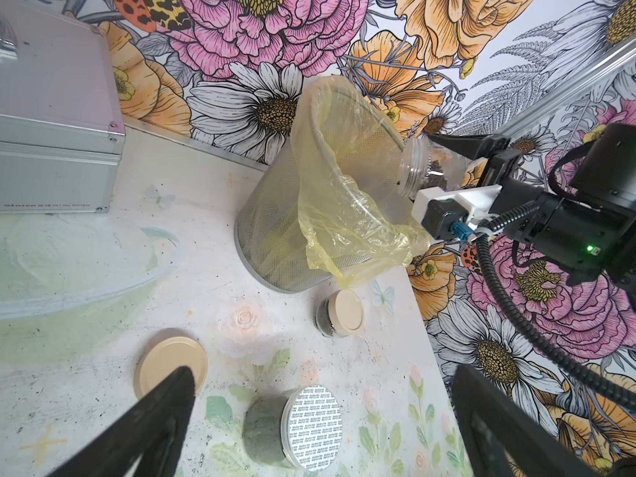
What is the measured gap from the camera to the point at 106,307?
34.7 centimetres

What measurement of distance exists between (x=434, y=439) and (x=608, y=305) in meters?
0.469

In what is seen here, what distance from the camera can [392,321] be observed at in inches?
27.46

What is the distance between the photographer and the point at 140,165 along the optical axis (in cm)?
45.6

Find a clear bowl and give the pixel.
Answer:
[169,255]

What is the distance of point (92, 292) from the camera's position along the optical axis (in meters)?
0.344

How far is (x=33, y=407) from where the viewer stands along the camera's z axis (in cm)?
28.0

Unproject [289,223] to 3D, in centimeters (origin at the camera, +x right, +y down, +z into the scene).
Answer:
(-4.1, -2.1, 39.3)

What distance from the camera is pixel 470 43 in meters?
0.509

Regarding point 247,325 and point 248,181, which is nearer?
point 247,325

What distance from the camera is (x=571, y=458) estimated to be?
0.057m

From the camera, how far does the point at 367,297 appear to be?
676 mm

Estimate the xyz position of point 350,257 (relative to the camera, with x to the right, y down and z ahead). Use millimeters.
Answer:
(41, 22, 332)

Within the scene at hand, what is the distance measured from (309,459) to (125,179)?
0.449 metres

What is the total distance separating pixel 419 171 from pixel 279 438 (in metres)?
0.359

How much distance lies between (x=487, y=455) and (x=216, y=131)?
611 mm

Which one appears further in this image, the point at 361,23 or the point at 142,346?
the point at 361,23

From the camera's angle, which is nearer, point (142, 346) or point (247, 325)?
point (142, 346)

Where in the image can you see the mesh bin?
[272,231]

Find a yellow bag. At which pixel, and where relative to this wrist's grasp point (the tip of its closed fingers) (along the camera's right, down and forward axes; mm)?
(347, 207), offset (30, -82, 207)
